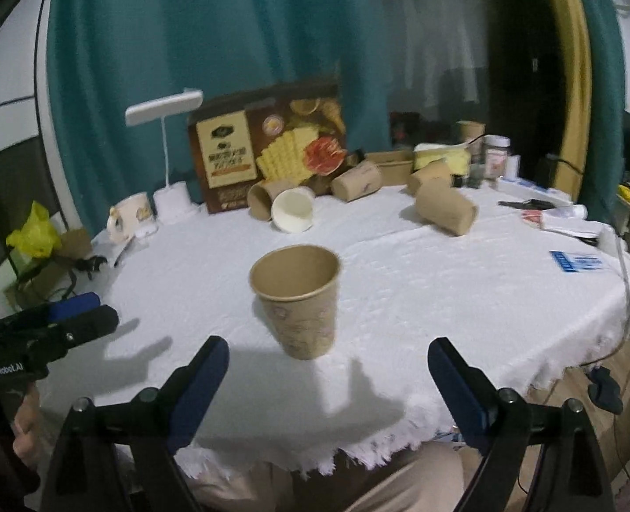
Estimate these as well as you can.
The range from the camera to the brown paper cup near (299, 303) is 186 millimeters.
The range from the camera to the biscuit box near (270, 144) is 519 millimeters.
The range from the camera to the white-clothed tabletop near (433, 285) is 290 millimeters.
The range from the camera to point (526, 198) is 450 millimeters.
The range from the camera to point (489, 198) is 478 millimeters.
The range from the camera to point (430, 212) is 381 millimeters.
